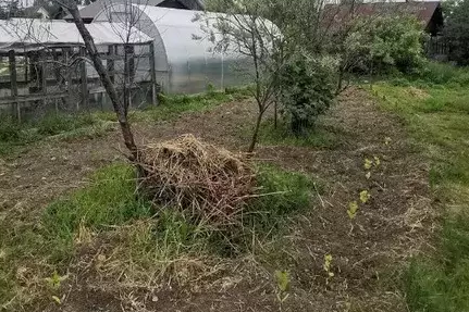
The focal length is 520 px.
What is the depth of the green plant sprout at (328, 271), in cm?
377.7
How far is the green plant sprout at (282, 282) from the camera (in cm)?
355.5
